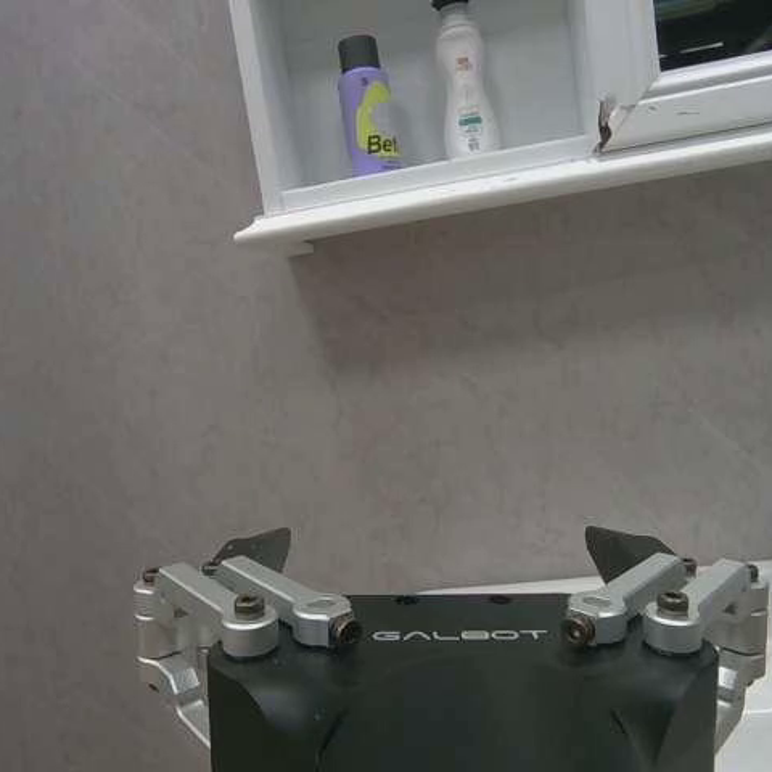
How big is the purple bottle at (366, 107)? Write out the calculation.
Real size: about 11.5 cm
Edges: (353, 37), (378, 172)
Size in the image = sqrt((378 - 353)^2 + (172 - 37)^2) = 137 px
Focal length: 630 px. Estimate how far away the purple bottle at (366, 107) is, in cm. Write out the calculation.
Distance from the camera = focal length * real size / size in the image = 630 * 11.5 / 137 = 52.9 cm
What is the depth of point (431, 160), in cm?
60.2
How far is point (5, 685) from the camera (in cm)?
75.9
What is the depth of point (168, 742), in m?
0.739
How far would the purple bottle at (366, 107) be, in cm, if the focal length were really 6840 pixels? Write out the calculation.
Distance from the camera = focal length * real size / size in the image = 6840 * 11.5 / 137 = 574.2 cm
